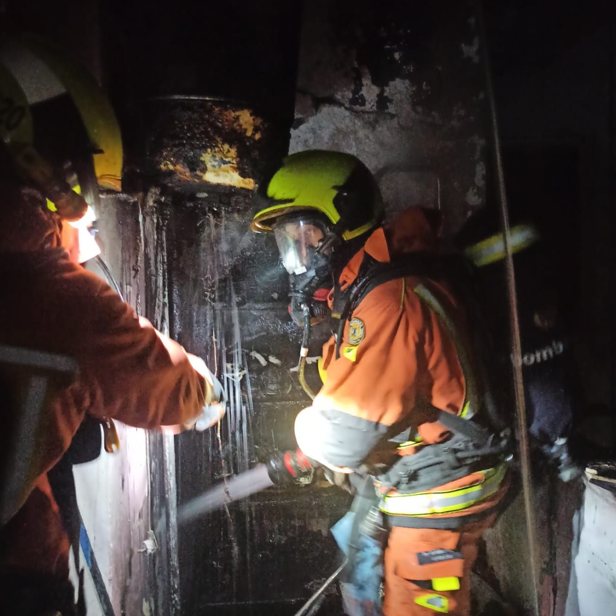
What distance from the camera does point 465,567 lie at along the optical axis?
2.80 m

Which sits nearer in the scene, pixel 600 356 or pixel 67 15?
pixel 67 15

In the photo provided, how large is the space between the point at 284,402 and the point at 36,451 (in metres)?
2.27

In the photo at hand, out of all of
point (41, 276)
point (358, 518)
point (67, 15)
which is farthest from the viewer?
point (358, 518)

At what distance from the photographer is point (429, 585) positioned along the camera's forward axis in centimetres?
277

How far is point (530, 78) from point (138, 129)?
300cm

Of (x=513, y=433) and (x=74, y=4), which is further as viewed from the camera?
(x=513, y=433)

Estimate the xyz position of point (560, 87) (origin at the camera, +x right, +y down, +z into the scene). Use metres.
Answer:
(1.89, -1.66, 3.62)

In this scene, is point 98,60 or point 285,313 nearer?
point 98,60

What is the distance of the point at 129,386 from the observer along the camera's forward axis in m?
1.76

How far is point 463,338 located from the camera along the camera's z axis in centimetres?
264

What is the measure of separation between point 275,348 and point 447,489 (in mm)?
1484

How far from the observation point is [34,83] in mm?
1394

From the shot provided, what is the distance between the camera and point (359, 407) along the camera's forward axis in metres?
2.46

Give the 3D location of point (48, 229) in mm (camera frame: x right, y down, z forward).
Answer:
(-808, -244, 1470)

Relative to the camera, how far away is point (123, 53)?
237 centimetres

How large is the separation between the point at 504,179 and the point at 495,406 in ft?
6.11

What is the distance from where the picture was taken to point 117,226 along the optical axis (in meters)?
2.47

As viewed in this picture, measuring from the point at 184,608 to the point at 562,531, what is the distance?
2.65 metres

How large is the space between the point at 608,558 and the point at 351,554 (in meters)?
1.47

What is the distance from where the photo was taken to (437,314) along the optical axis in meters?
2.58

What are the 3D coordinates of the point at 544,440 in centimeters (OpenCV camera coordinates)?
(136, 77, 284)

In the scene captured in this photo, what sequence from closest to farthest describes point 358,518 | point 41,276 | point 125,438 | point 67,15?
point 41,276 → point 67,15 → point 125,438 → point 358,518
